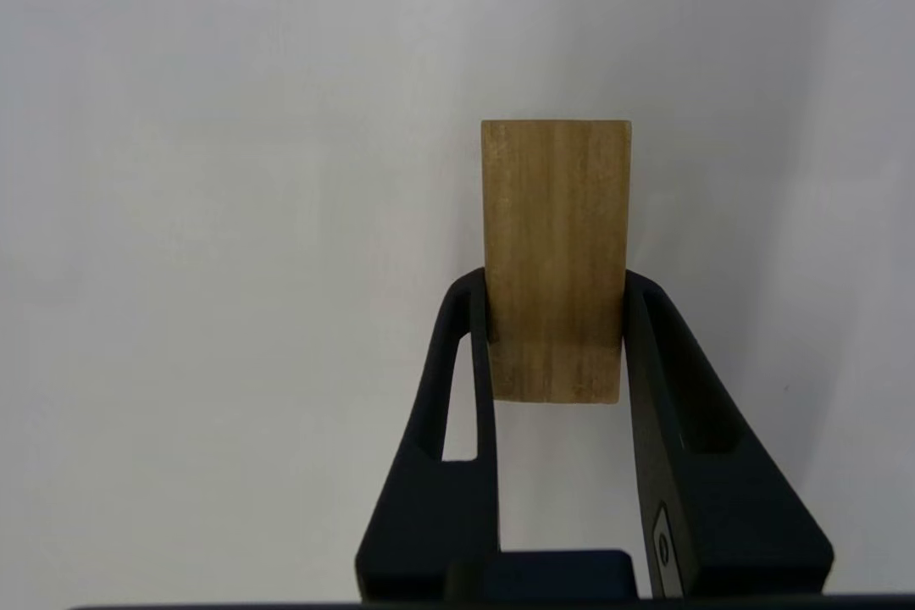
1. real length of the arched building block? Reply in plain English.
Best guess, 5.7 centimeters.
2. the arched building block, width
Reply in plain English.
I'd estimate 2.8 centimeters.
